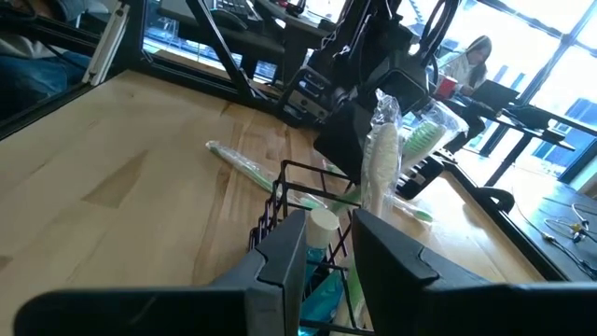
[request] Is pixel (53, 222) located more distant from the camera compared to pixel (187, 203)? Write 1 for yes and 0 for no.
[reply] 0
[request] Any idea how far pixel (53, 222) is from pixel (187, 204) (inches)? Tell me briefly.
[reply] Going straight from pixel (53, 222) to pixel (187, 204) covers 4.4 inches.
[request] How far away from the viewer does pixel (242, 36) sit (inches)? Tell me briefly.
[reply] In camera coordinates, pixel (242, 36) has a depth of 33.6 inches.
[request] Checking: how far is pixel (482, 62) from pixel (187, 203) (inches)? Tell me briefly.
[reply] The real-world distance between pixel (482, 62) and pixel (187, 203) is approximately 118.6 inches.
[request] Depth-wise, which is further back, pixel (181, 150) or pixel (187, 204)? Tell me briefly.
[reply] Looking at pixel (181, 150) and pixel (187, 204), the one further back is pixel (181, 150).
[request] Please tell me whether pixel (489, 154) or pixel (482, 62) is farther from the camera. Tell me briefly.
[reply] When pixel (489, 154) and pixel (482, 62) are compared by camera distance, the farther is pixel (489, 154).
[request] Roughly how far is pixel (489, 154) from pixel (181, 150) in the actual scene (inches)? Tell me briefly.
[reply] Measured in 3D, the distance from pixel (489, 154) to pixel (181, 150) is 150.2 inches.
